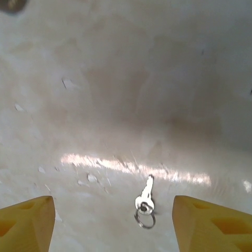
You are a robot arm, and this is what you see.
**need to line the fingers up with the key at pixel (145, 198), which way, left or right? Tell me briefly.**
Right, as far as I can tell.

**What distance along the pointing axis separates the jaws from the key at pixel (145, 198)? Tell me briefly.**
Close to 0.042 m.

